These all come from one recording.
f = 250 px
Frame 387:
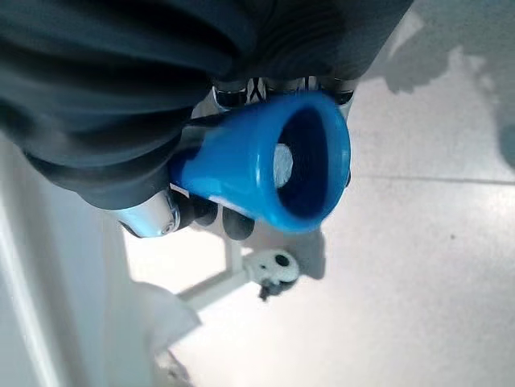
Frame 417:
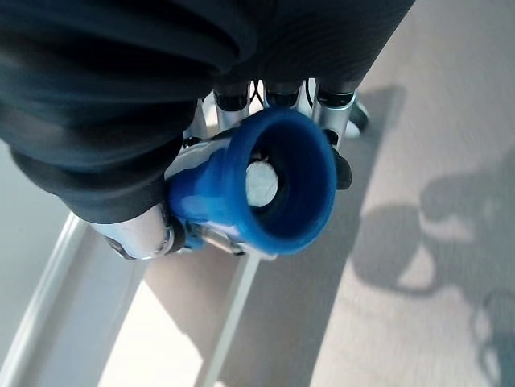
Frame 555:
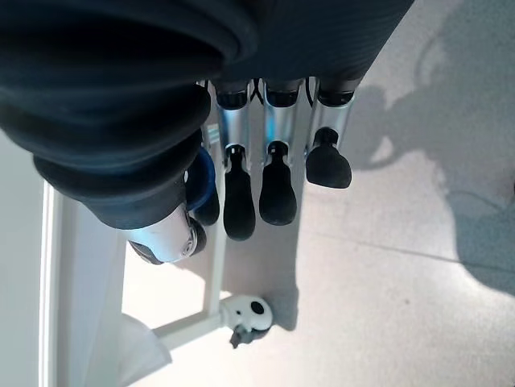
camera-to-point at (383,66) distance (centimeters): 52.5
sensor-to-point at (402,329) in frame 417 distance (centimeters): 47.3
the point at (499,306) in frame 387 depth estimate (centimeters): 42.6
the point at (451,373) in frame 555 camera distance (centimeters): 46.6
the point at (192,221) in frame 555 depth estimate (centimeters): 13.9
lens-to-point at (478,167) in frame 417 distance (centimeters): 45.6
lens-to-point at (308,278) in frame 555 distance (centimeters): 67.2
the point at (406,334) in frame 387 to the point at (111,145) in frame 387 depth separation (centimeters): 49.1
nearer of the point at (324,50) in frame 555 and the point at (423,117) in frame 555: point at (324,50) in frame 555
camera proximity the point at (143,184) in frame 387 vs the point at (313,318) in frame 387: point at (143,184) in frame 387
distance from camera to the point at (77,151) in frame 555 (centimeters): 6.1
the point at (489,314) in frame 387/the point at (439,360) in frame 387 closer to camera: point at (489,314) in frame 387
